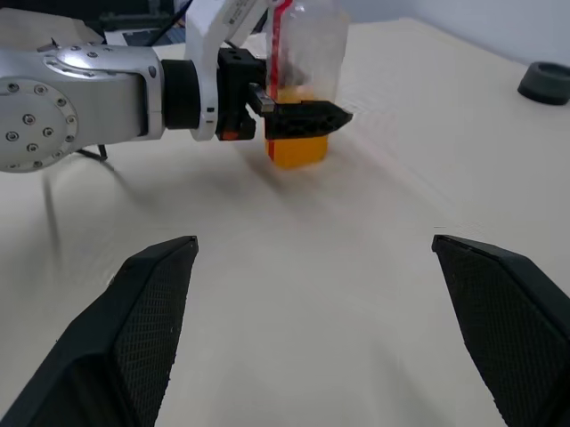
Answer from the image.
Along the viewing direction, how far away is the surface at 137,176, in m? Approx. 0.325 metres
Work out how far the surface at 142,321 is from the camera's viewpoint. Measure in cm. Approx. 6.6 centimetres
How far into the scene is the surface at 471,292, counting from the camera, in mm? Approx. 84 millimetres
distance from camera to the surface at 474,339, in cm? Approx. 8.2 centimetres
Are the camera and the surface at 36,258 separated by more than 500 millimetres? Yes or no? No
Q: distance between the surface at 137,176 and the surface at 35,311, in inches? Approx. 5.7 inches
